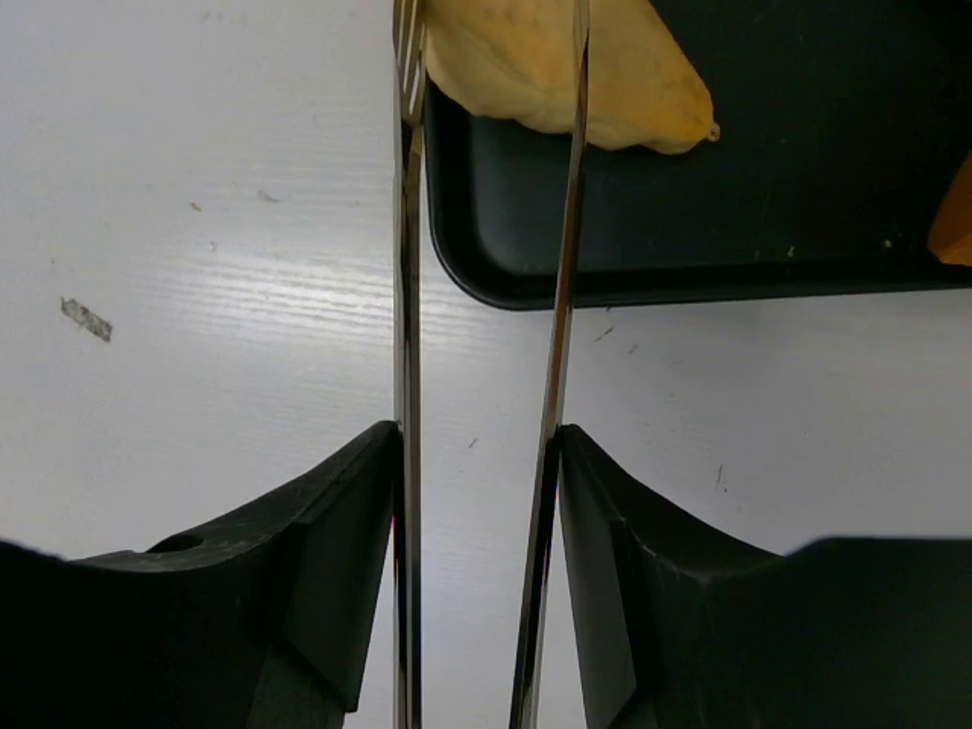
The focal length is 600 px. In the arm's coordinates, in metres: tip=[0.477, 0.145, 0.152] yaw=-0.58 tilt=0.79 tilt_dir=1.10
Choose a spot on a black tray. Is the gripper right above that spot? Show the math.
Black tray: at (842, 97)
Spot straight below the gripper: (521, 376)
Gap right in the image ~ 0.135 m
Gap up in the image ~ 0.120 m
Image right, in the arm's axes = (cos(yaw), sin(yaw)) = (cos(-0.58), sin(-0.58)) = (0.836, -0.548)
Image up, in the arm's axes = (-sin(yaw), cos(yaw)) = (0.548, 0.836)
Move = gap right * image right + gap up * image up = 0.135 * (0.836, -0.548) + 0.120 * (0.548, 0.836) = (0.179, 0.026) m
New position = tip + move = (0.477, 0.145) + (0.179, 0.026) = (0.656, 0.171) m
Distance to move = sqrt(0.179**2 + 0.026**2) = 0.181 m
Lined up (within 0.02 m)? 0.181 >= 0.02, so no
